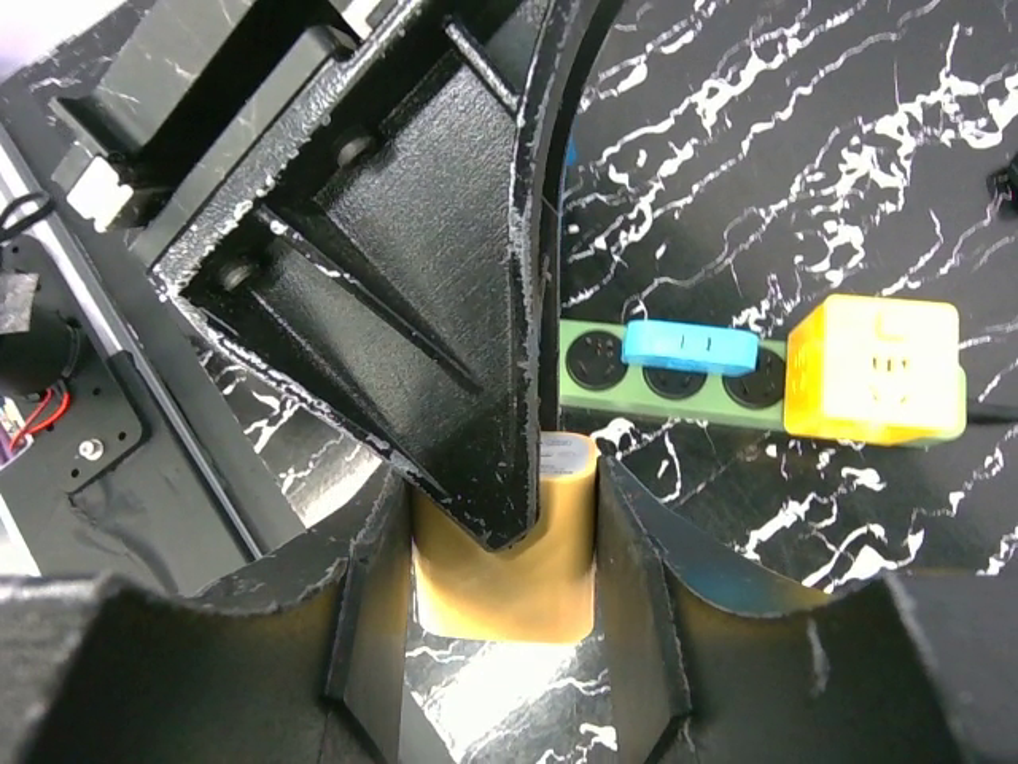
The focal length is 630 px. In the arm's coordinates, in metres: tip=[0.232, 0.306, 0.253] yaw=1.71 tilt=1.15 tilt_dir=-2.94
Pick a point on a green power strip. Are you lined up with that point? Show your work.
Green power strip: at (630, 397)
Where the gripper would land if it went straight down: (507, 470)
Error right in the image ~ 0.040 m
Error up in the image ~ 0.071 m
Image right, in the arm's axes = (cos(yaw), sin(yaw)) = (cos(1.71), sin(1.71)) = (-0.139, 0.990)
Image up, in the arm's axes = (-sin(yaw), cos(yaw)) = (-0.990, -0.139)
Move = error right * image right + error up * image up = 0.040 * (-0.139, 0.990) + 0.071 * (-0.990, -0.139) = (-0.076, 0.030) m
New position = tip + move = (0.232, 0.306) + (-0.076, 0.030) = (0.156, 0.336) m
Distance to move = sqrt((-0.076)**2 + 0.030**2) = 0.082 m
Lined up (within 0.02 m)? 0.082 >= 0.02, so no
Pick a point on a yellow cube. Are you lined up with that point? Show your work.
Yellow cube: at (875, 374)
Where the gripper would land if it went straight down: (507, 470)
Error right in the image ~ 0.149 m
Error up in the image ~ 0.061 m
Image right, in the arm's axes = (cos(yaw), sin(yaw)) = (cos(1.71), sin(1.71)) = (-0.139, 0.990)
Image up, in the arm's axes = (-sin(yaw), cos(yaw)) = (-0.990, -0.139)
Move = error right * image right + error up * image up = 0.149 * (-0.139, 0.990) + 0.061 * (-0.990, -0.139) = (-0.081, 0.139) m
New position = tip + move = (0.232, 0.306) + (-0.081, 0.139) = (0.151, 0.445) m
Distance to move = sqrt((-0.081)**2 + 0.139**2) = 0.161 m
Lined up (within 0.02 m)? 0.161 >= 0.02, so no
